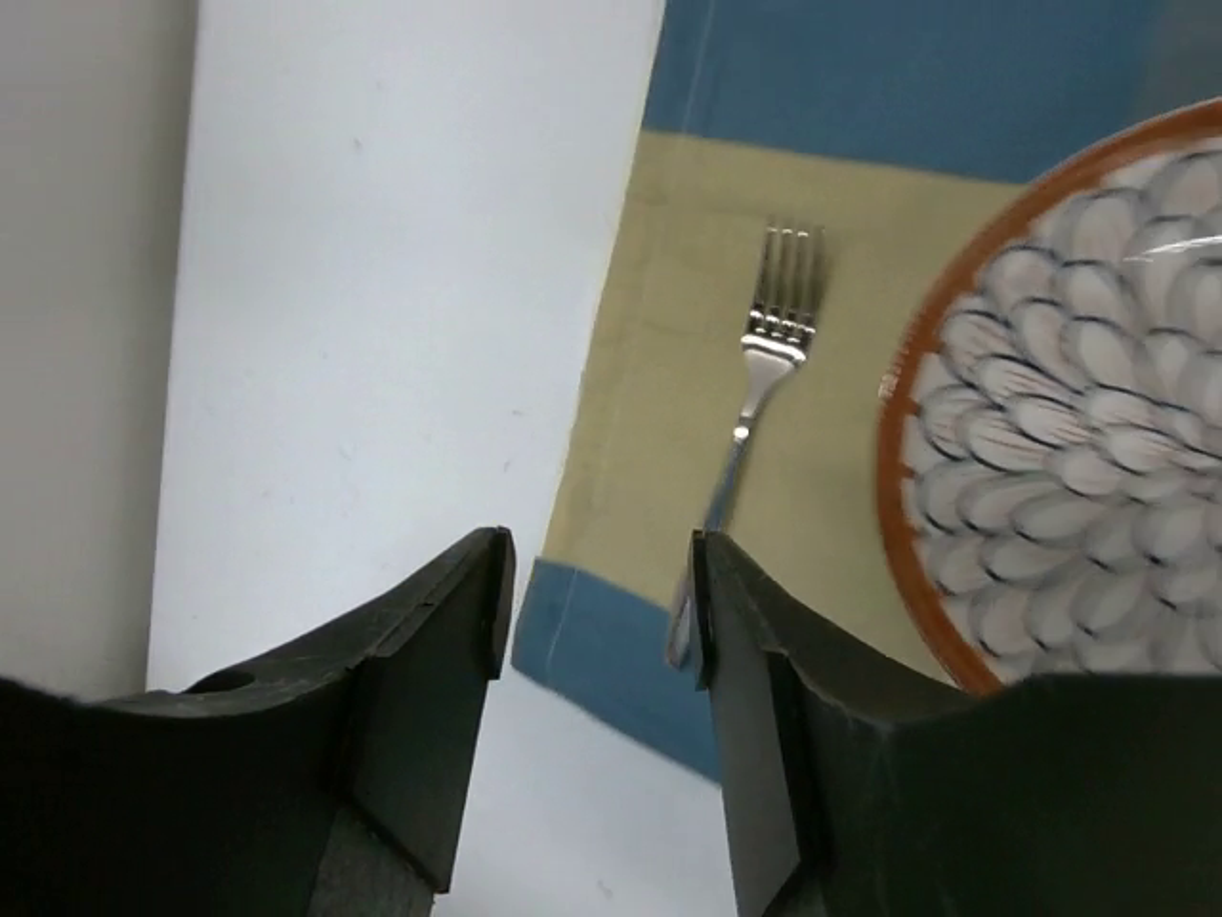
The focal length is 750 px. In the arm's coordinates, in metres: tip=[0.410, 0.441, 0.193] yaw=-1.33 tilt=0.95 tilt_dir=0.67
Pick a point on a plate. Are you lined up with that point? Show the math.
Plate: pixel (1051, 428)
Spot straight below the gripper: (831, 489)
Gap right in the picture ≈ 0.075 m
Gap up in the picture ≈ 0.024 m
Picture right, in the arm's axes = (cos(yaw), sin(yaw)) = (cos(-1.33), sin(-1.33)) = (0.238, -0.971)
Picture up, in the arm's axes = (-sin(yaw), cos(yaw)) = (0.971, 0.238)
Move = gap right × picture right + gap up × picture up = 0.075 × (0.238, -0.971) + 0.024 × (0.971, 0.238) = (0.041, -0.067) m
New position = tip + move = (0.410, 0.441) + (0.041, -0.067) = (0.451, 0.374) m
Length of the move = √(0.041² + (-0.067)²) = 0.079 m
Lined up (within 0.02 m)? 0.079 ≥ 0.02, so no
